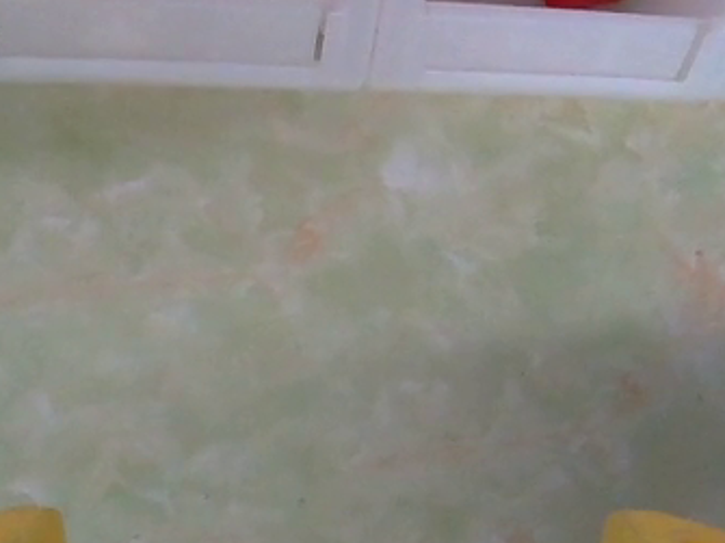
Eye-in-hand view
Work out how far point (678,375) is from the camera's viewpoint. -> ~0.301 m
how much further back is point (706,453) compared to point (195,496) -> ~0.045 m
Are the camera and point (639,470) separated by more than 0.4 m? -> No
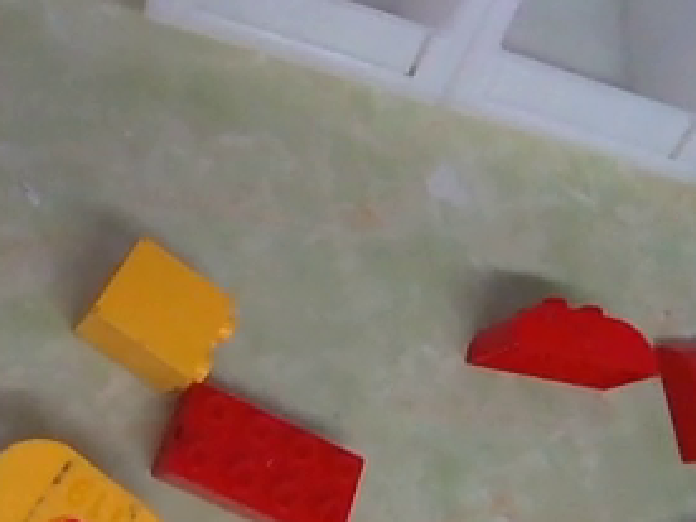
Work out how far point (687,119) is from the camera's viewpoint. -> ~0.427 m
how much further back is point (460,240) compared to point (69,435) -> ~0.094 m
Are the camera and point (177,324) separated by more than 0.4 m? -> No
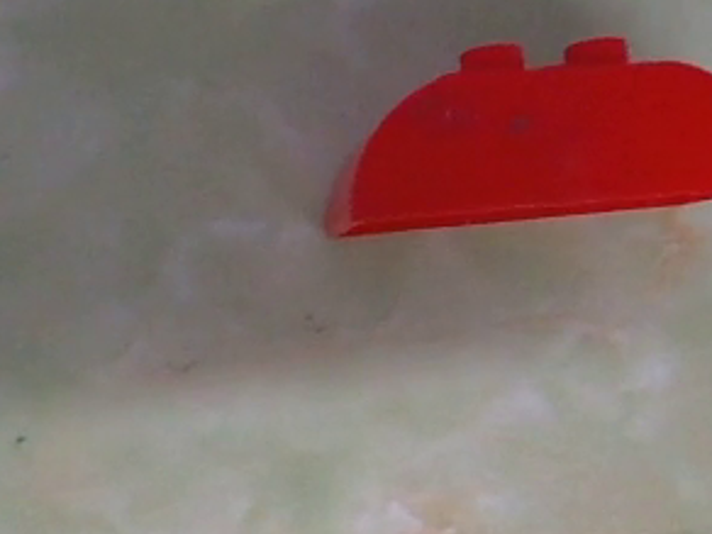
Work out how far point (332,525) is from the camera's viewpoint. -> ~0.161 m
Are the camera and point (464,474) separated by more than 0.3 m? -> No
